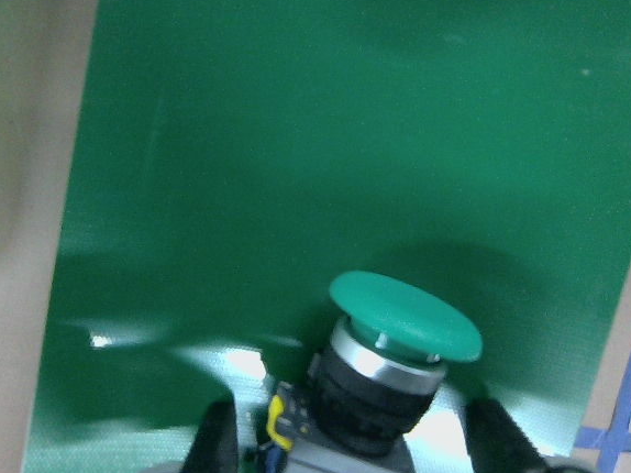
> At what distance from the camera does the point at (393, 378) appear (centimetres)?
That's 11.8 centimetres.
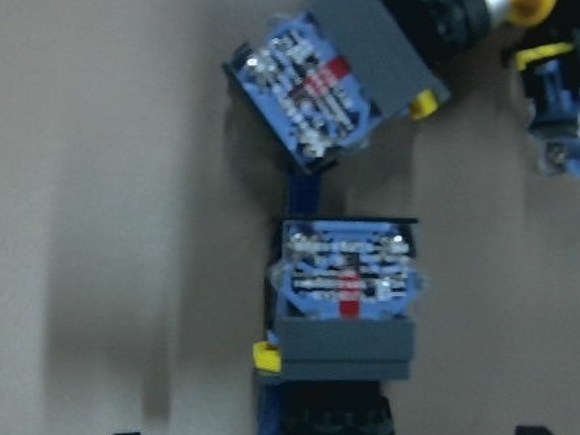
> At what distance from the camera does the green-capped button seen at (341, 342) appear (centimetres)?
That's 14.3 centimetres.
